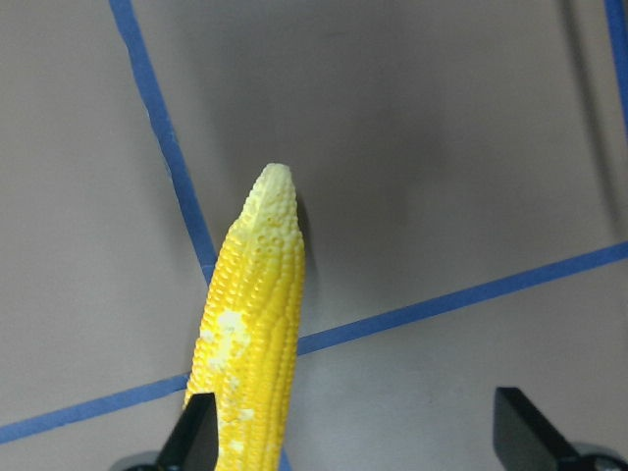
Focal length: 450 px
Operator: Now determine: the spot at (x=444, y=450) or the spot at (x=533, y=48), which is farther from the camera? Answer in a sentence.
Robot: In terms of distance to the camera, between the spot at (x=444, y=450) and the spot at (x=533, y=48) the larger belongs to the spot at (x=444, y=450).
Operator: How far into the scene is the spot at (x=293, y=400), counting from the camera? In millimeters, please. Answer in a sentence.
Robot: Seen from the camera, the spot at (x=293, y=400) lies at a depth of 263mm.
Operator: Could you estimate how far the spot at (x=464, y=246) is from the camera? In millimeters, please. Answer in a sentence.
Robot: Relative to the camera, the spot at (x=464, y=246) sits at a depth of 252mm.
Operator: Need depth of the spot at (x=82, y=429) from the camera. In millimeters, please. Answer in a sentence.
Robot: From the lens, the spot at (x=82, y=429) is about 259mm away.
